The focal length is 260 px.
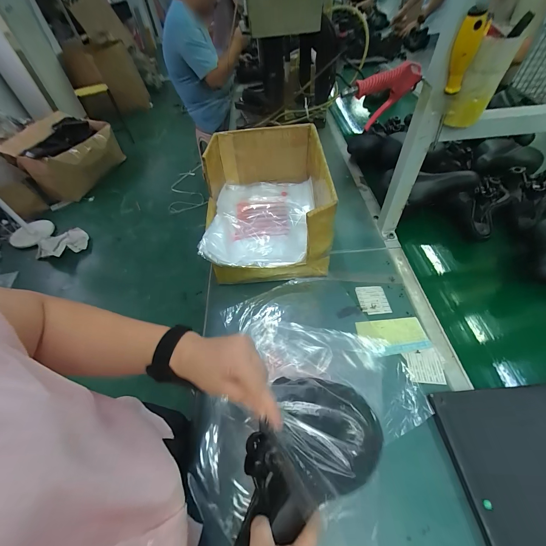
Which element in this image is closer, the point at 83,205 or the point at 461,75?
the point at 461,75

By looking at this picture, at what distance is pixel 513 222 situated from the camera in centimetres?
70.9

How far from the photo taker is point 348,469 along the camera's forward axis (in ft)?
0.89

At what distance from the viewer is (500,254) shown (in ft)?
2.53

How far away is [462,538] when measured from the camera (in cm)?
36.4

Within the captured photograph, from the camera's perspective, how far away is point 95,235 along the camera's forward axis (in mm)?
1840

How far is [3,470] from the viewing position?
13.2 cm

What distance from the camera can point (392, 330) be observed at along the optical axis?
57.0 cm

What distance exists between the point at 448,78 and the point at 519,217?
50.9 centimetres

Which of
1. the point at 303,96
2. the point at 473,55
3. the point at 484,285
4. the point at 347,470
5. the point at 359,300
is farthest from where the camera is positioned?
the point at 303,96

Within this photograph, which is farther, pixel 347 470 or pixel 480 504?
pixel 480 504

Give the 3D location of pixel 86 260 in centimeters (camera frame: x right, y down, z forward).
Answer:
(-128.9, -8.9, 176.1)

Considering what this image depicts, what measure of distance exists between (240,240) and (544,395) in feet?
2.31

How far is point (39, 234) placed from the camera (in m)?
1.85

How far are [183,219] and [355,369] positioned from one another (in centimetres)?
173.0

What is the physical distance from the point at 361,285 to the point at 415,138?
13.85 inches

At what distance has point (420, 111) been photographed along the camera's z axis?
52.5 cm

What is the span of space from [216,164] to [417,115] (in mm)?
520

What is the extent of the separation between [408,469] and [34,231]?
250.3cm

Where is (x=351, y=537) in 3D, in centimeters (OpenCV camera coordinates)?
(11.5, 38.7, 37.3)

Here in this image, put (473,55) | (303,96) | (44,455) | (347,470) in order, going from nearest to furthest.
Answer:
1. (44,455)
2. (347,470)
3. (473,55)
4. (303,96)

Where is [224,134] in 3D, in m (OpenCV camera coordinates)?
(-0.142, -0.404, 0.744)

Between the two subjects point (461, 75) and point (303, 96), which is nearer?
point (461, 75)
